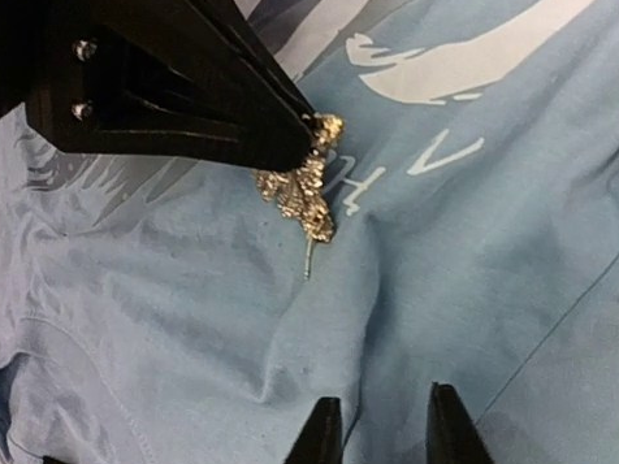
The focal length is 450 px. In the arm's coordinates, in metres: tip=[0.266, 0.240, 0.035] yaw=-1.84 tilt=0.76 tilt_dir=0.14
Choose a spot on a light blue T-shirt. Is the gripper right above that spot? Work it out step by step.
Light blue T-shirt: pixel (565, 246)
Where the gripper would land: (399, 397)
Gap right in the image ~ 0.044 m
Gap up in the image ~ 0.038 m
Image right, in the arm's axes = (cos(yaw), sin(yaw)) = (cos(-1.84), sin(-1.84)) = (-0.266, -0.964)
Image up, in the arm's axes = (-sin(yaw), cos(yaw)) = (0.964, -0.266)
Move = gap right * image right + gap up * image up = 0.044 * (-0.266, -0.964) + 0.038 * (0.964, -0.266) = (0.025, -0.053) m
Goal = tip + move = (0.266, 0.240) + (0.025, -0.053) = (0.291, 0.187) m
Length of the move = sqrt(0.025**2 + (-0.053)**2) = 0.059 m
Lined up (within 0.02 m)? 0.059 >= 0.02, so no
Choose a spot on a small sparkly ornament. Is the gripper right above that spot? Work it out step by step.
Small sparkly ornament: pixel (295, 190)
Where the gripper would land: (399, 397)
Gap right in the image ~ -0.027 m
Gap up in the image ~ 0.057 m
Image right, in the arm's axes = (cos(yaw), sin(yaw)) = (cos(-1.84), sin(-1.84)) = (-0.266, -0.964)
Image up, in the arm's axes = (-sin(yaw), cos(yaw)) = (0.964, -0.266)
Move = gap right * image right + gap up * image up = -0.027 * (-0.266, -0.964) + 0.057 * (0.964, -0.266) = (0.062, 0.011) m
Goal = tip + move = (0.266, 0.240) + (0.062, 0.011) = (0.328, 0.251) m
Length of the move = sqrt(0.062**2 + 0.011**2) = 0.063 m
Lined up (within 0.02 m)? 0.063 >= 0.02, so no
